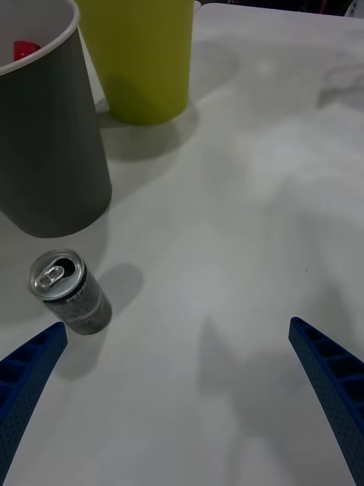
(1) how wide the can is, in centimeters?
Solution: 5.0
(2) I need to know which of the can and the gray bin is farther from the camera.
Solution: gray bin
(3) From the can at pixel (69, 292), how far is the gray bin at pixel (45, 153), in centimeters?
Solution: 14.5
